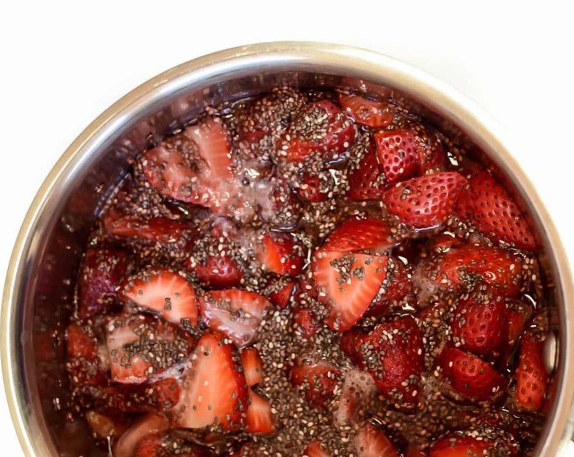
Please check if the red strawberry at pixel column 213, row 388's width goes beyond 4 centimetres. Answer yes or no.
No.

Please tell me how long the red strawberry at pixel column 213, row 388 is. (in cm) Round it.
3 centimetres.

